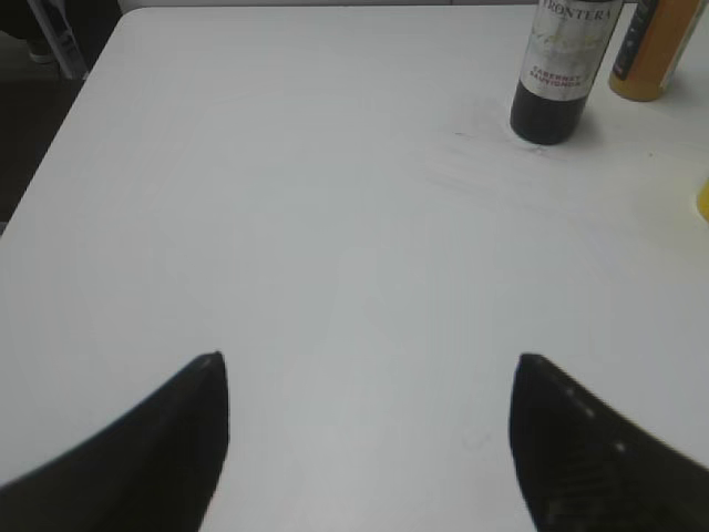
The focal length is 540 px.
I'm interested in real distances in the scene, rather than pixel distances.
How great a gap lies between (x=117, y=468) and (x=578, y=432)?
6.9 cm

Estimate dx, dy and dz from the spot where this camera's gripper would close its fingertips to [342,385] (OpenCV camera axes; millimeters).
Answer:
(-12, 52, 220)

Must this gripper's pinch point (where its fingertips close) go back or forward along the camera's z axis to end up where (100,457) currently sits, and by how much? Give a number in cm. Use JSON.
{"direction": "back", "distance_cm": 4.2}

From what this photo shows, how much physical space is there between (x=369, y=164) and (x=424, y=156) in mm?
49

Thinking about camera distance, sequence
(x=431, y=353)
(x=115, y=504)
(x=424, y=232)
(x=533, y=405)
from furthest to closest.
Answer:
(x=424, y=232)
(x=431, y=353)
(x=533, y=405)
(x=115, y=504)

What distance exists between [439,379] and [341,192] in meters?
0.179

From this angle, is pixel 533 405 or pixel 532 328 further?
pixel 532 328

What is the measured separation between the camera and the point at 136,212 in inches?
17.27

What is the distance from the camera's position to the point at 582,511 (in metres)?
0.087

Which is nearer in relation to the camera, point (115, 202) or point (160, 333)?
point (160, 333)

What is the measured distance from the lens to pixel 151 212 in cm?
43.8

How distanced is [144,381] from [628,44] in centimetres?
48.1

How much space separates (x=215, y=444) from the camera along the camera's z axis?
111 mm

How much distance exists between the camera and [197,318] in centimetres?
37.4

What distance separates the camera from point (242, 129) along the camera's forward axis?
1.651 feet

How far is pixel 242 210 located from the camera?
0.438 m

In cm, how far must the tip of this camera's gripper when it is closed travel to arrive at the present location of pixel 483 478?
21.7

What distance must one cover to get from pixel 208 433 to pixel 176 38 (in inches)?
23.34

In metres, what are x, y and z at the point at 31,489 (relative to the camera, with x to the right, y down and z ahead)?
(-0.041, 0.030, 0.069)

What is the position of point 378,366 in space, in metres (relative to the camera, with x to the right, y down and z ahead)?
(0.013, 0.074, 0.348)

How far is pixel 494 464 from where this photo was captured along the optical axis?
1.010 ft

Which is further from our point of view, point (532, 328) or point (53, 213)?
point (53, 213)

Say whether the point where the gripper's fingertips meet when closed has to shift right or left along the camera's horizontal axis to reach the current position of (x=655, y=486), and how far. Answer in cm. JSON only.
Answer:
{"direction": "right", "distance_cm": 3.6}

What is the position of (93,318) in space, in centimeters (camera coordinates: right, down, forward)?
(-18.1, 4.7, 37.6)

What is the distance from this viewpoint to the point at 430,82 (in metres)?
0.543

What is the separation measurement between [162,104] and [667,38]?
45.9cm

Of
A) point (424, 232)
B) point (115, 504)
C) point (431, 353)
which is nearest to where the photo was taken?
point (115, 504)
